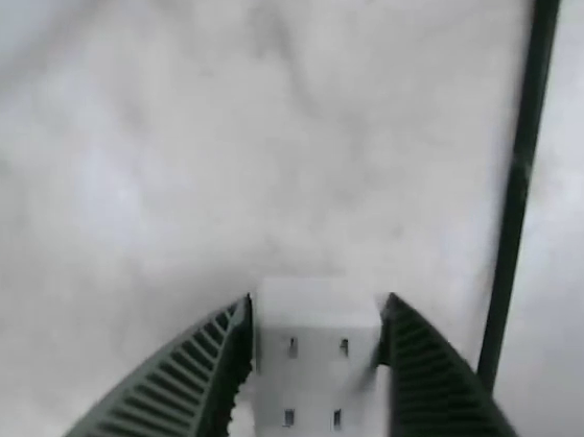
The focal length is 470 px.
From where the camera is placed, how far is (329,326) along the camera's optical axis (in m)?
0.106

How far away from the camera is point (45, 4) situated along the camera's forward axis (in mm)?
90

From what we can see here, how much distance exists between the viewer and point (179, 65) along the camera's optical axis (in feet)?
0.321

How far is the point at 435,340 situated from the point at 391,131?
0.155 feet

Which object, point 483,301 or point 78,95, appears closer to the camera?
point 78,95

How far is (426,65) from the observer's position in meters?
0.101

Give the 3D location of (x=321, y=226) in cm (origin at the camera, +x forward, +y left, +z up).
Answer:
(11.8, -0.7, -0.2)

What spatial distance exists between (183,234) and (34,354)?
62 mm

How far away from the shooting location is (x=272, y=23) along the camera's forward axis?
0.095 m

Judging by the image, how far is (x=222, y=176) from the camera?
11.0 centimetres

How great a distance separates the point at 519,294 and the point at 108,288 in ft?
0.363

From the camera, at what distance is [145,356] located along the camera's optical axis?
136 mm

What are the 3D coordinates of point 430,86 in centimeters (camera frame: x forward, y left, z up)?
(10.3, -3.0, 2.8)

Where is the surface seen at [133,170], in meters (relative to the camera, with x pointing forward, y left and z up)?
(0.108, 0.037, 0.011)

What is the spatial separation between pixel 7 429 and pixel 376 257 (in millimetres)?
130

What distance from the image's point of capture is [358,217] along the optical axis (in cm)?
11.7

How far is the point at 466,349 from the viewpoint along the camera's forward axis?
141 mm

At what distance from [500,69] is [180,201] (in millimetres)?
77

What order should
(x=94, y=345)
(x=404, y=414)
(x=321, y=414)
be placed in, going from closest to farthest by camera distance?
(x=404, y=414) < (x=321, y=414) < (x=94, y=345)

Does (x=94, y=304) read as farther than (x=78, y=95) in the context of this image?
Yes

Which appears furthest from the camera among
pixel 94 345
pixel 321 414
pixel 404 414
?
pixel 94 345

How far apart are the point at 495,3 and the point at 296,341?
81 millimetres

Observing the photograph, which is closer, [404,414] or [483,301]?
[404,414]
